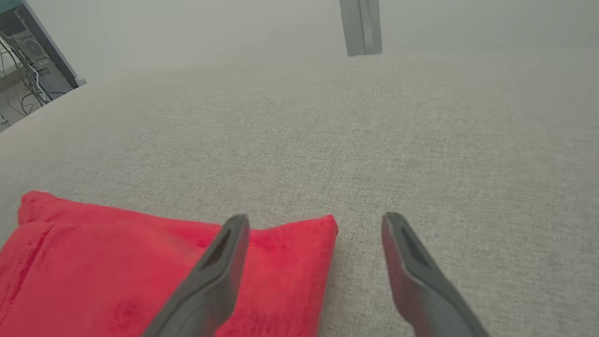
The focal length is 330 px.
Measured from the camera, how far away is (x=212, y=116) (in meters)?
0.332

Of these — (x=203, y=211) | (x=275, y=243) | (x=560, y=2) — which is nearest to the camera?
(x=275, y=243)

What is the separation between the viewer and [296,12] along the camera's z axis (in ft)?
2.275

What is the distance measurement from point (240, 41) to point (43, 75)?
1019mm

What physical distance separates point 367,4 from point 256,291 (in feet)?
2.068

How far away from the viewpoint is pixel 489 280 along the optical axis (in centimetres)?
13.9

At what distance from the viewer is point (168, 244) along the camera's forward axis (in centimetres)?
17.5

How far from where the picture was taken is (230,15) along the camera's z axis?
76.2cm

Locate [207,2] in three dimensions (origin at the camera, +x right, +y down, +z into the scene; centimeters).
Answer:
(-20.5, -37.0, 76.6)

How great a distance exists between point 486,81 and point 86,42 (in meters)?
1.134

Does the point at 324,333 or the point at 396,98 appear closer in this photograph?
the point at 324,333

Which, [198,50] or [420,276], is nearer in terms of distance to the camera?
[420,276]

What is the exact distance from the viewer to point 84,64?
1097 millimetres

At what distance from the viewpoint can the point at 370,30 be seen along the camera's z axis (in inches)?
26.17

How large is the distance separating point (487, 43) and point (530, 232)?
541mm

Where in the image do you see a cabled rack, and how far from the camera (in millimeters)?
(8, 28), 1202 millimeters

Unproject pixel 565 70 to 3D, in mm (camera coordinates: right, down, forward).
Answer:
(216, -80, 261)

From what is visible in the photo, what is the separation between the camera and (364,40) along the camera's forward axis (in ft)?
2.231
